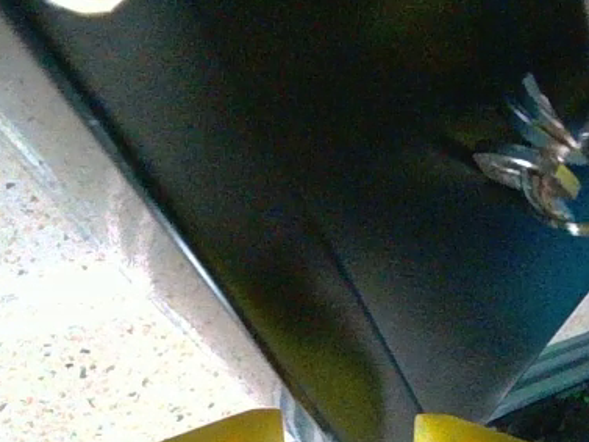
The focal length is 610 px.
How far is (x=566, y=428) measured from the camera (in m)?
0.52

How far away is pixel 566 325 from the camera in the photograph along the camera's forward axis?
49.6 centimetres

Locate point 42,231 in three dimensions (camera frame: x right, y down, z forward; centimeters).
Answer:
(-9.5, 0.4, 23.7)

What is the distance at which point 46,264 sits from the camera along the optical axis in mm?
241

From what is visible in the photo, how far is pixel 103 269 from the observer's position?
0.26 meters

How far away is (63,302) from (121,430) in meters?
0.07

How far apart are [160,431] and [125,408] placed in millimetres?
25

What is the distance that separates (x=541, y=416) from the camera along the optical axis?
1.692 feet

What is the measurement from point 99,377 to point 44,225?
74 mm

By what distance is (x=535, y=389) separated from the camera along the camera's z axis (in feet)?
1.64

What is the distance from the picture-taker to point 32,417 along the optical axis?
25.8cm

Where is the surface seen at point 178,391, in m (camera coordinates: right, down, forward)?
(-0.055, 0.081, 0.295)

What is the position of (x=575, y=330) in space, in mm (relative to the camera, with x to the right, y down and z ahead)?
(243, 95, 507)

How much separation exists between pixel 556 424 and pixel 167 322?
415 millimetres

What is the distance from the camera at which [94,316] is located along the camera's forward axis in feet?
0.85

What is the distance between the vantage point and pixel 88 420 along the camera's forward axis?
273 mm
